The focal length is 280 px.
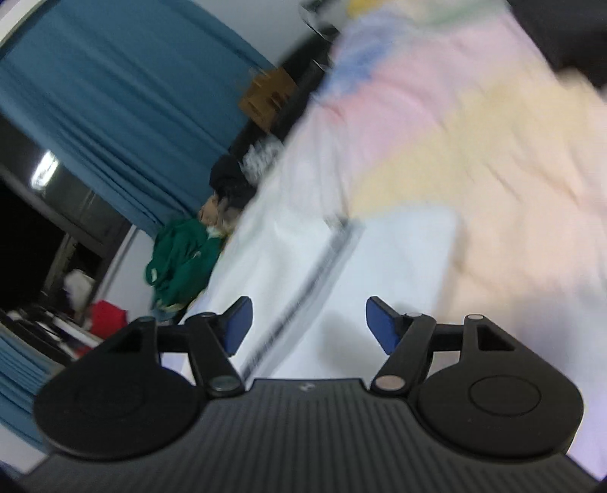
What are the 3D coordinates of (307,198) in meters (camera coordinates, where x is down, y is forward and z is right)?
(-0.058, 0.416, -0.004)

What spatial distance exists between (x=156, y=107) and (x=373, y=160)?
4.909ft

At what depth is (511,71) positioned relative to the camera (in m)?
0.241

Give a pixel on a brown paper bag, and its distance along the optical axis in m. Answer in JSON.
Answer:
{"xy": [269, 99], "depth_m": 1.381}

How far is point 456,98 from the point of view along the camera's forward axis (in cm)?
29.8

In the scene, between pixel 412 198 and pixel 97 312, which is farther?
pixel 97 312

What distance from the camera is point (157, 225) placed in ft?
4.540

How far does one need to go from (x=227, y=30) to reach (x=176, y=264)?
4.785 feet

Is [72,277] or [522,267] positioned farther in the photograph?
[72,277]

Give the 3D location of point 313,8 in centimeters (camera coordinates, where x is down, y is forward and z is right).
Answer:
(-110.5, 103.5, 1.5)

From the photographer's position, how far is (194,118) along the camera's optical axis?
1.434 metres

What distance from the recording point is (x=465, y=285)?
0.192 meters

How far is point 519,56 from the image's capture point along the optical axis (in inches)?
9.24

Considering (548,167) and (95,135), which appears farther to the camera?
(95,135)

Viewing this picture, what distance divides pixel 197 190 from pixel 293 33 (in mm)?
1049

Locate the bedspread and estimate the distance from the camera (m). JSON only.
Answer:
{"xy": [474, 125], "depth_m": 0.264}

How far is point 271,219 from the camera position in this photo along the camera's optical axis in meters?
0.449

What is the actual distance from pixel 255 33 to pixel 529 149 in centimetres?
175.0

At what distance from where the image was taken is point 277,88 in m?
1.384
